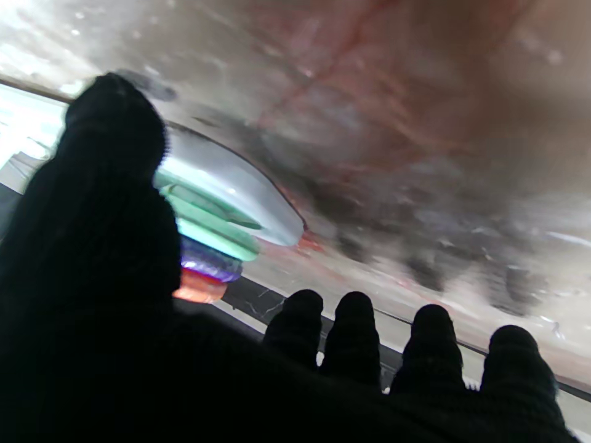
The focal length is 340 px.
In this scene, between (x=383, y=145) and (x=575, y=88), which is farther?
(x=383, y=145)

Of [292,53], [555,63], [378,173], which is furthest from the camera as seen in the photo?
[378,173]

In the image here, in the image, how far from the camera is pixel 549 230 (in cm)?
7.6

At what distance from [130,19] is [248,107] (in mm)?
29

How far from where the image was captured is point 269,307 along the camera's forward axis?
1.785 feet

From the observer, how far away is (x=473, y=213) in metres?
0.085

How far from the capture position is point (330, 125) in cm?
7.7

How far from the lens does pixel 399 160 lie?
0.256 ft

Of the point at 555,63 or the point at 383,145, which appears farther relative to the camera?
the point at 383,145

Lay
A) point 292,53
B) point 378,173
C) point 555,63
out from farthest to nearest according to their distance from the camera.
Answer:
point 378,173, point 292,53, point 555,63

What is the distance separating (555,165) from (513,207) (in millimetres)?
20

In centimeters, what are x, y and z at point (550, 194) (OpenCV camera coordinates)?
(5.3, -0.6, 6.4)

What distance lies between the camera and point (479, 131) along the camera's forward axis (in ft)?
0.188

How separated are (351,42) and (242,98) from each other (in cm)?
3.8

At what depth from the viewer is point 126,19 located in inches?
2.86

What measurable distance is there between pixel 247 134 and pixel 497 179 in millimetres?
68

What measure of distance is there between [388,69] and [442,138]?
19mm

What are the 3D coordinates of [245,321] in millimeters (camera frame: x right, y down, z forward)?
(-76, 157, 543)

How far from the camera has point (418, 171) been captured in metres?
0.079

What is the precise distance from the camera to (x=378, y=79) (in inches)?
2.24

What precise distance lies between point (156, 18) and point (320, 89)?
36 mm

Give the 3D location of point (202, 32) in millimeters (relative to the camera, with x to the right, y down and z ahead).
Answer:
(-18, -37, 68)

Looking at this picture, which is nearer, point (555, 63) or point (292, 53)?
point (555, 63)
